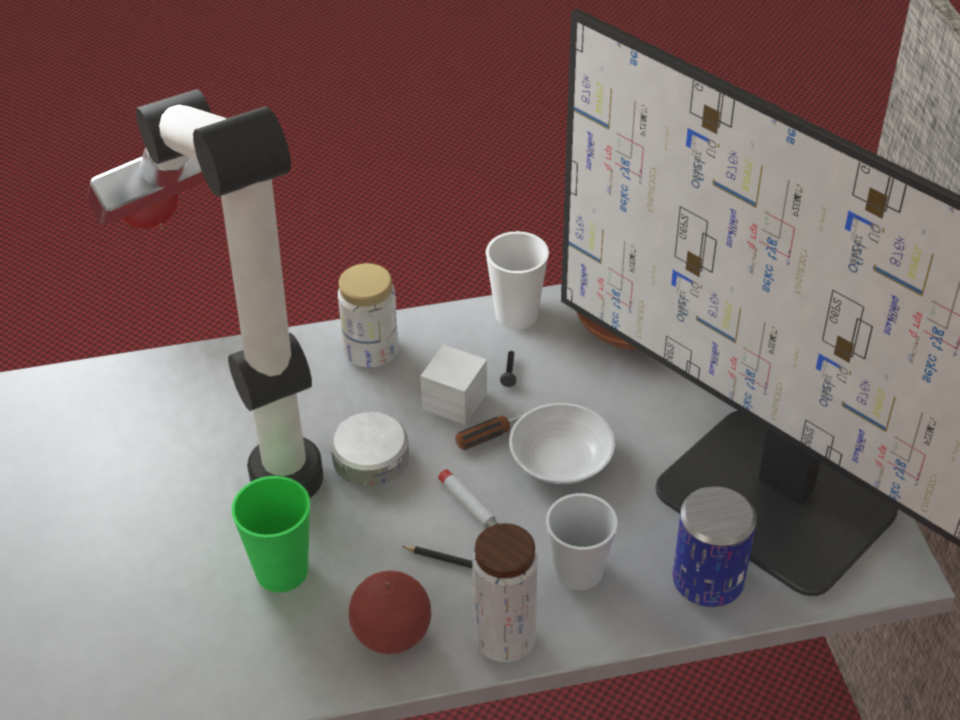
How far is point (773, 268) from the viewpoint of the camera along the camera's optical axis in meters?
1.443

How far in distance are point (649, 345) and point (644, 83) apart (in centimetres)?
32.6

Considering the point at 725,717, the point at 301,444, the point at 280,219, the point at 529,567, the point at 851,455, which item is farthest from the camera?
the point at 280,219

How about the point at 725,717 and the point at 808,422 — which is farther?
the point at 725,717

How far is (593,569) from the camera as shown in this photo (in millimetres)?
1537

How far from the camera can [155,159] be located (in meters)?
1.590

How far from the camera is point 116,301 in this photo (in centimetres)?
288.7

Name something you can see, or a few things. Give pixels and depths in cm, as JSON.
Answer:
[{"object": "cup", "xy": [270, 516], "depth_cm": 156.9}, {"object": "jar", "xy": [505, 592], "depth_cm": 141.7}]

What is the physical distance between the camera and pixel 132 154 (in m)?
3.203

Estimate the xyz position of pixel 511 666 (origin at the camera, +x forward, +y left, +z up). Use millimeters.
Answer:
(1503, -31, -302)

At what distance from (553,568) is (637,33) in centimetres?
216.0

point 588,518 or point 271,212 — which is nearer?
point 271,212

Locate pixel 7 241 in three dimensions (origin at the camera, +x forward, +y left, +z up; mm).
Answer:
(3012, 933, 234)

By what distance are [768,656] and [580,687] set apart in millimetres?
292

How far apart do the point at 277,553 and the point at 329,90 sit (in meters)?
2.010

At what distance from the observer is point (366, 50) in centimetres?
346.2

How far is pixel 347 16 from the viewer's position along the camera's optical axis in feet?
11.683

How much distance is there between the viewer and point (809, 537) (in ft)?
5.242
